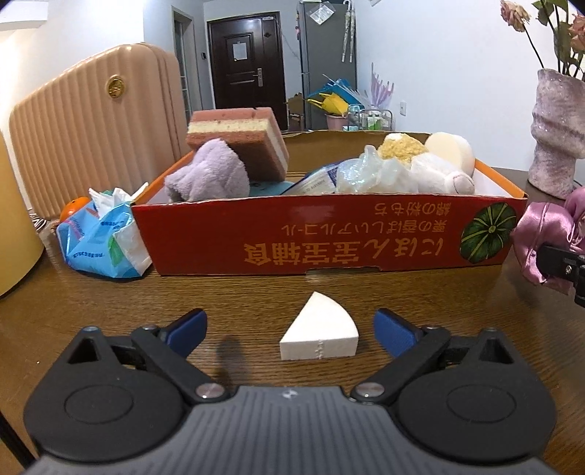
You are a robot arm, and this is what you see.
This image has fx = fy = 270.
From the image, the width of the white sponge wedge at pixel <324, 330> is estimated at 3.7 cm.
Measured point to point, the pink ribbed case at pixel <76, 137> and the white sponge wedge at pixel <324, 330> are 38.7 cm apart.
Of the red cardboard box and the white sponge wedge at pixel <324, 330>, the lower depth value goes to the white sponge wedge.
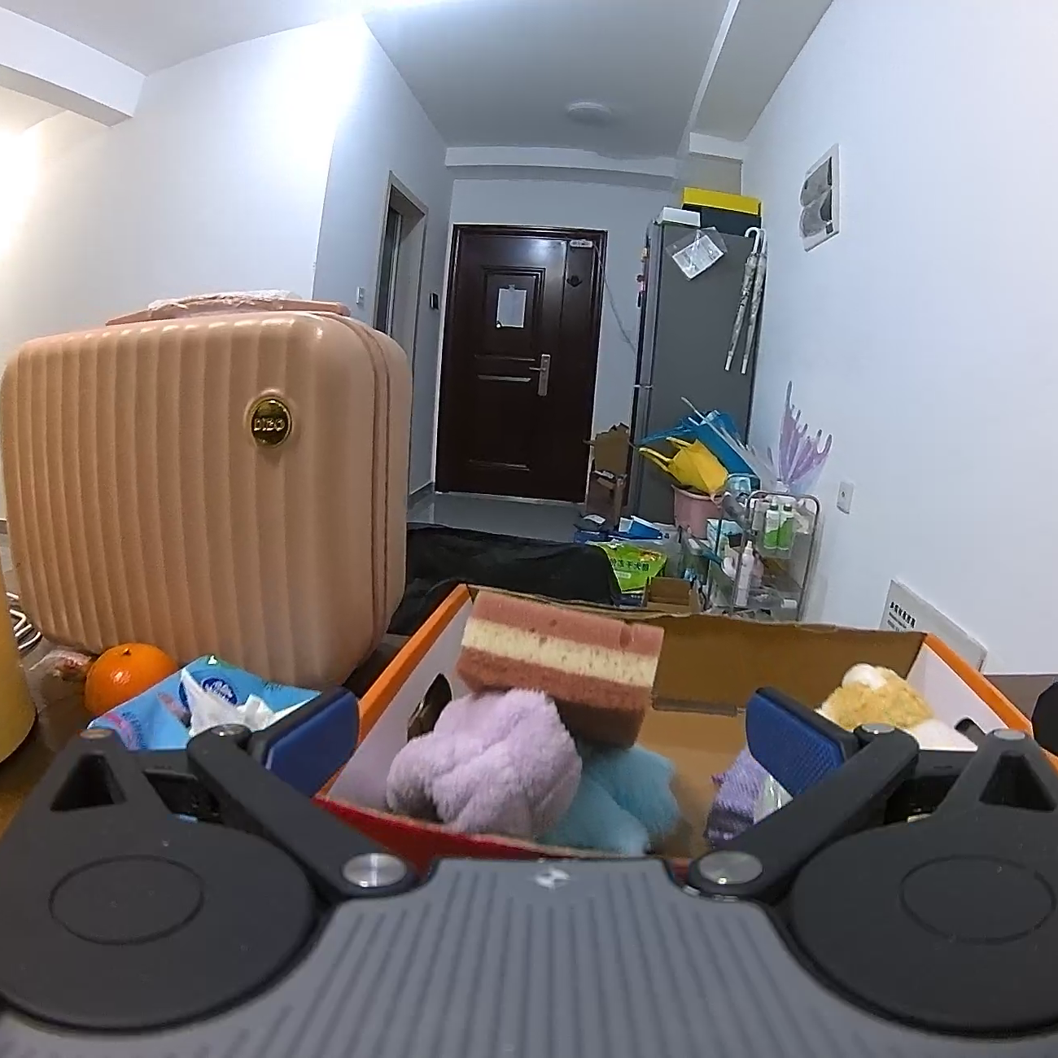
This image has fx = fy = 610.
From the image, the width of the lilac plush at pixel <496, 766> is estimated at 6.0 cm.
Measured point to point, the lilac plush at pixel <496, 766> and the pink ribbed case at pixel <157, 523> are 26.5 cm apart.
Of the lilac plush at pixel <496, 766> and the pink ribbed case, the lower depth value goes to the lilac plush.
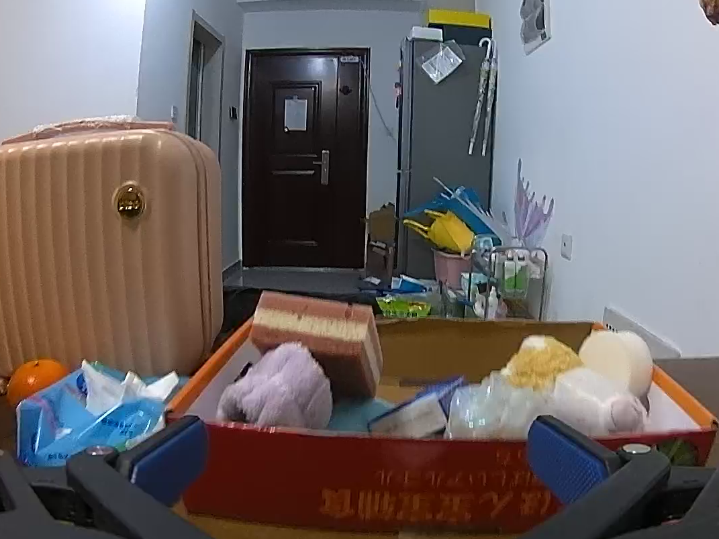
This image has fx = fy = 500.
Measured point to point, the lilac plush at pixel <284, 388> and the red cardboard box at pixel <288, 476> are 4.9 cm apart.
